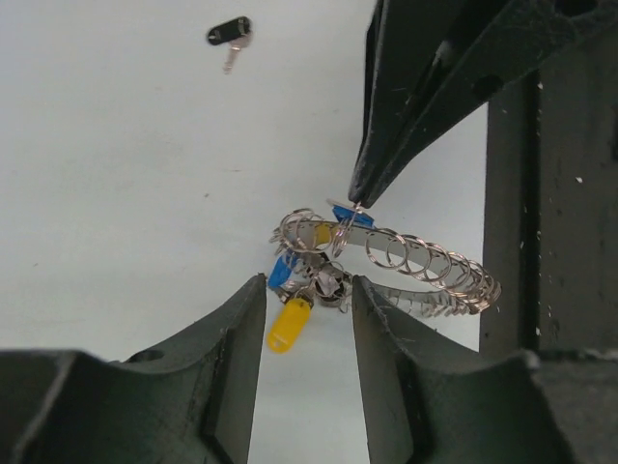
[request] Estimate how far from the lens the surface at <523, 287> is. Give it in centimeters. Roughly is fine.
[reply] 30 cm
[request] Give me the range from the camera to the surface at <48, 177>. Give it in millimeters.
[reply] 382 mm
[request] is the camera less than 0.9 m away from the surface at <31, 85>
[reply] yes
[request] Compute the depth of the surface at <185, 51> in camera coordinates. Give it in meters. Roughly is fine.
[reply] 0.39 m
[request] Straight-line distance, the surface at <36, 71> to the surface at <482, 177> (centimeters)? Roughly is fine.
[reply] 48 cm
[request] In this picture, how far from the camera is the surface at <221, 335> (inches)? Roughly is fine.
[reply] 3 in
